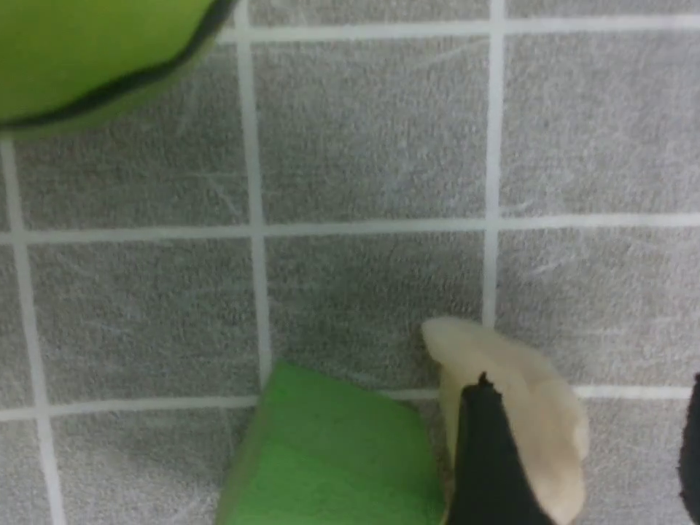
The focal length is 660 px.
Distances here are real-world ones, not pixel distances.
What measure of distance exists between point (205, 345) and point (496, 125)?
7.6cm

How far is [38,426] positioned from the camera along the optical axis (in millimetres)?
144

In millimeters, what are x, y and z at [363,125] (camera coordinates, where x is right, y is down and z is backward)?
(3, -27, -133)

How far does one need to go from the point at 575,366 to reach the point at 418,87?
0.068 metres

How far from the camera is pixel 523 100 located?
13.2cm

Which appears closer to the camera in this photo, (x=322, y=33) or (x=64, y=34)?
(x=64, y=34)

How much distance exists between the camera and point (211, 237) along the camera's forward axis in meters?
0.136

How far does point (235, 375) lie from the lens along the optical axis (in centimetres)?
14.3

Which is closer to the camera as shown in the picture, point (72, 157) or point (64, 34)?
point (64, 34)

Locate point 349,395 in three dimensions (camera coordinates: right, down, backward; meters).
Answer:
(0.000, 0.028, -0.137)

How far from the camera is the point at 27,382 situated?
14.2cm

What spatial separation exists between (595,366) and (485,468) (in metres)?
0.066

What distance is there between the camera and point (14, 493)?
0.147 meters

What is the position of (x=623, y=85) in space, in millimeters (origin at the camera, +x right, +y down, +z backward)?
(54, -35, -133)

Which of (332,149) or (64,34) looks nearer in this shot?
(64,34)

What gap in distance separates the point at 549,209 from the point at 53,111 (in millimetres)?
95

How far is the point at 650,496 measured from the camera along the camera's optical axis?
15.2cm

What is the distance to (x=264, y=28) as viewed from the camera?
128 millimetres

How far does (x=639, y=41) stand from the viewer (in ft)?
0.430

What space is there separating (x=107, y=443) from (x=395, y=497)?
7.2cm

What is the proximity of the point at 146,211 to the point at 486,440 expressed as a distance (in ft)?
0.268
